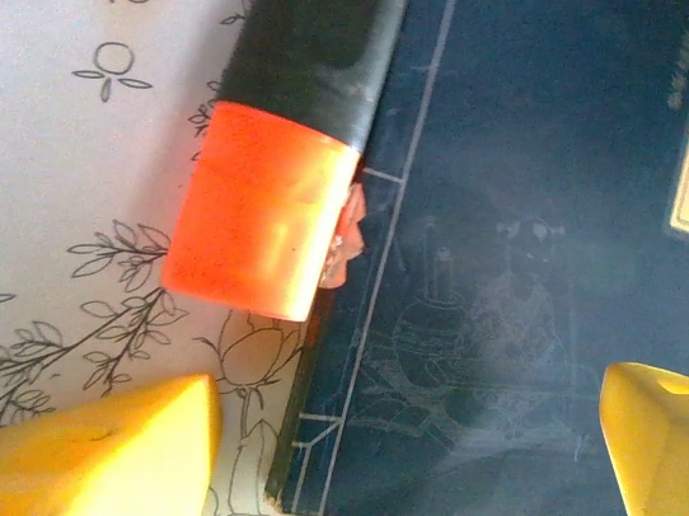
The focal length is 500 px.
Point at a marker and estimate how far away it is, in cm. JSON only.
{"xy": [295, 122], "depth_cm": 8.3}
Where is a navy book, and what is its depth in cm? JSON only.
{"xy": [562, 224], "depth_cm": 12.0}
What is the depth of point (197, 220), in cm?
8.2
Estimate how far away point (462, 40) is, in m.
0.105
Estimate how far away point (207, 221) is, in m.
0.082
